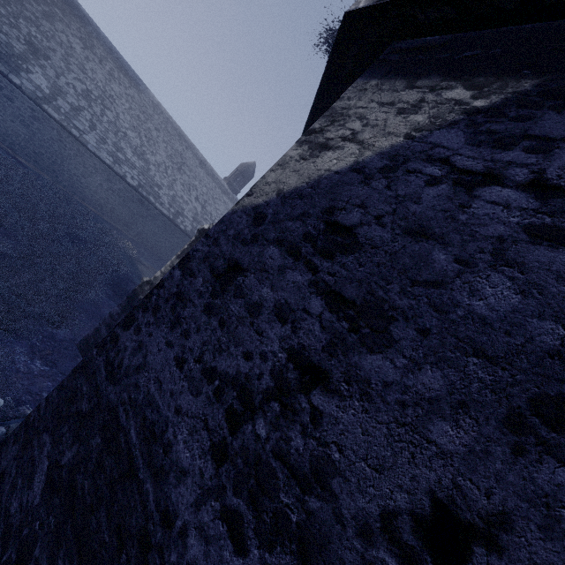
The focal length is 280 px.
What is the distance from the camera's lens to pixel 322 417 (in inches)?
65.4

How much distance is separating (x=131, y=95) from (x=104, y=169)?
23.3ft

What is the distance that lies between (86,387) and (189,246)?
4.23 metres

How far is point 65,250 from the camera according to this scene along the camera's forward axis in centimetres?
931

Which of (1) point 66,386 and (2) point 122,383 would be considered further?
(1) point 66,386

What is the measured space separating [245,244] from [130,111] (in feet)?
77.6

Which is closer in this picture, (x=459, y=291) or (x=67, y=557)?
(x=459, y=291)

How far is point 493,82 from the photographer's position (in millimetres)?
2367

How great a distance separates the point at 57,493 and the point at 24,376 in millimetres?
3760

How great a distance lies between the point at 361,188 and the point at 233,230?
140 centimetres

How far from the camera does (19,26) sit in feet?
49.1

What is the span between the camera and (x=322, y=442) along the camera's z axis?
1.59 meters

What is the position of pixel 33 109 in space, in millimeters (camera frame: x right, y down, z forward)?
(-13340, -9264, 15164)

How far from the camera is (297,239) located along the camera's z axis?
2533 mm

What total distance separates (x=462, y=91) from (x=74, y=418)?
4.71 meters

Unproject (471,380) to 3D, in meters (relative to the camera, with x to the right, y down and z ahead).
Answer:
(0.94, 0.49, 1.41)

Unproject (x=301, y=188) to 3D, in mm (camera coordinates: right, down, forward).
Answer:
(194, -961, 2889)

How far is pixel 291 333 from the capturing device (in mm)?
2059

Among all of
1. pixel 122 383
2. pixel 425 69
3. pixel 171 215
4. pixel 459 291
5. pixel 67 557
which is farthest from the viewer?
pixel 171 215

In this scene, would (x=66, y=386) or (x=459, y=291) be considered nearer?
(x=459, y=291)

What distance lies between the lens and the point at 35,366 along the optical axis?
5.33m

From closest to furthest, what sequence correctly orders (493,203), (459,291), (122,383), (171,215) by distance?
(459,291) < (493,203) < (122,383) < (171,215)

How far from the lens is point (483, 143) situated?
2102 millimetres
